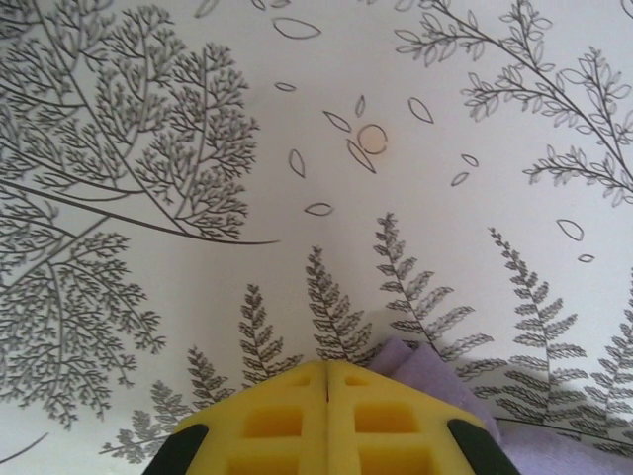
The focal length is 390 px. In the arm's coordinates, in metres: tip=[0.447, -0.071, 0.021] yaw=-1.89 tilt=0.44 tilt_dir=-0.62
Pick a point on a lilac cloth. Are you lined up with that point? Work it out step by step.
Lilac cloth: pixel (539, 452)
Where the gripper would land: (325, 373)
Gap right in the picture ≈ 0.058 m
Gap up in the picture ≈ -0.026 m
Picture right, in the arm's axes = (cos(yaw), sin(yaw)) = (cos(-1.89), sin(-1.89)) = (-0.314, -0.949)
Picture up, in the arm's axes = (-sin(yaw), cos(yaw)) = (0.949, -0.314)
Move = gap right × picture right + gap up × picture up = 0.058 × (-0.314, -0.949) + (-0.026) × (0.949, -0.314) = (-0.043, -0.047) m
Goal = tip + move = (0.447, -0.071) + (-0.043, -0.047) = (0.404, -0.118) m
Distance to move = √((-0.043)² + (-0.047)²) = 0.064 m
Lined up (within 0.02 m)? 0.064 ≥ 0.02, so no
